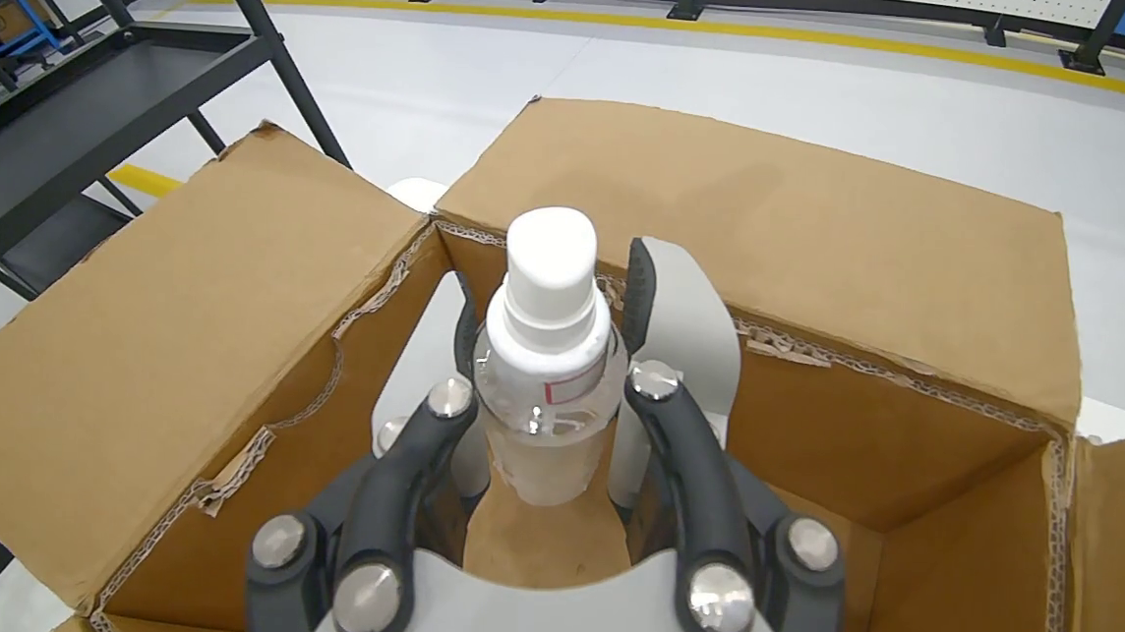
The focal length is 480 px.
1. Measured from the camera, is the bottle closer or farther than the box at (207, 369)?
closer
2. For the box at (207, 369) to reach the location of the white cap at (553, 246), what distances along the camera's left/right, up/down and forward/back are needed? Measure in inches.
right by 6.5 inches / up by 2.1 inches / back by 5.2 inches
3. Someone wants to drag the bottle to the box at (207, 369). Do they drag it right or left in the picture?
left
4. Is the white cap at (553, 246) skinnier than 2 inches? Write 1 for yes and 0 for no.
1
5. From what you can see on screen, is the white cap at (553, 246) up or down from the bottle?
up
